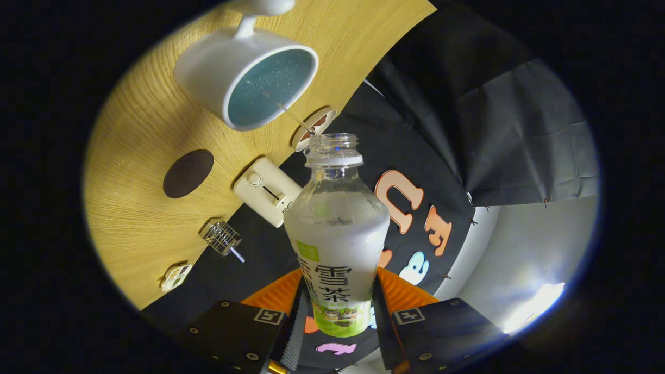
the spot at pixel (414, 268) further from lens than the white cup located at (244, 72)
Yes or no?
Yes
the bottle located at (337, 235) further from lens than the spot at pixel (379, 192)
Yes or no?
No
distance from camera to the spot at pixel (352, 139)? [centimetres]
8.9 centimetres
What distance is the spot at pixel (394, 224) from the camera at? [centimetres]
80.6 centimetres
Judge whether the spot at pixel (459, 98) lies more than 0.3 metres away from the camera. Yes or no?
Yes
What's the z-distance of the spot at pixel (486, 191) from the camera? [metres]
1.001 metres
